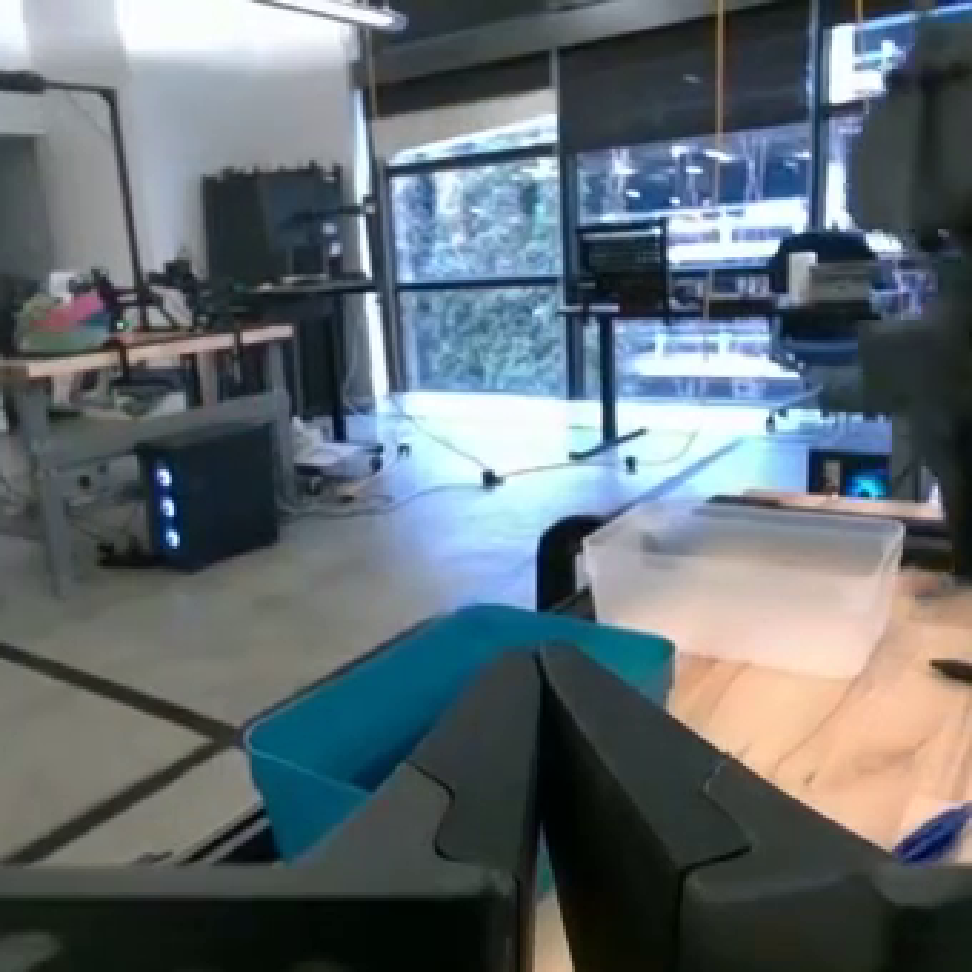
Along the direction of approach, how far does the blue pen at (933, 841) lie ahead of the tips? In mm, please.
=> Something like 221 millimetres.
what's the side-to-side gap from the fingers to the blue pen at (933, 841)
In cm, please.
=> 19.4 centimetres to the right or so.
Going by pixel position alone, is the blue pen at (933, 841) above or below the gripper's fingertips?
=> The blue pen at (933, 841) appears below the gripper's fingertips in the photo.
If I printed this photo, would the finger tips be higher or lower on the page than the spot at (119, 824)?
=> The finger tips are higher in the photo.
